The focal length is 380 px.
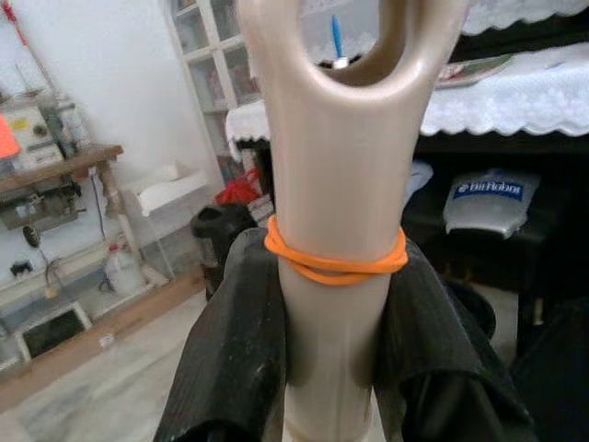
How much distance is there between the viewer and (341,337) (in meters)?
0.07

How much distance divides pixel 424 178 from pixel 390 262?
3.391 feet

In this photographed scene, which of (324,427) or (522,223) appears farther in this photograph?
(522,223)

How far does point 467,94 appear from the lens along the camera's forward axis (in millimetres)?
813

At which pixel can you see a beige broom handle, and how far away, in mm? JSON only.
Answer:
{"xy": [338, 185], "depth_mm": 57}

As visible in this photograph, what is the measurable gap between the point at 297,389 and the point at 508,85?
0.86 metres

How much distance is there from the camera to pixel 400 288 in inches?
2.85

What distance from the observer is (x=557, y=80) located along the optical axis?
2.311 feet

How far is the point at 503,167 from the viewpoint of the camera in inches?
37.04

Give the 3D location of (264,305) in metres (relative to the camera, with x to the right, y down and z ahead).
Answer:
(-0.006, 0.015, 0.066)

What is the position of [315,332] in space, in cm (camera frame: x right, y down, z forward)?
(0.3, 2.1, 6.8)

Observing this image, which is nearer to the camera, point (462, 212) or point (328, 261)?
point (328, 261)

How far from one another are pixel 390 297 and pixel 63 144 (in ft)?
5.61

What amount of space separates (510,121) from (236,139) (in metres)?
0.94

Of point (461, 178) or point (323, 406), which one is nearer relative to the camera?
point (323, 406)

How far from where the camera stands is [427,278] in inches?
2.85

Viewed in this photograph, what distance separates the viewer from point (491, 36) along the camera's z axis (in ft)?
3.21

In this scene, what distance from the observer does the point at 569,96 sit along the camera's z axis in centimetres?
69.7
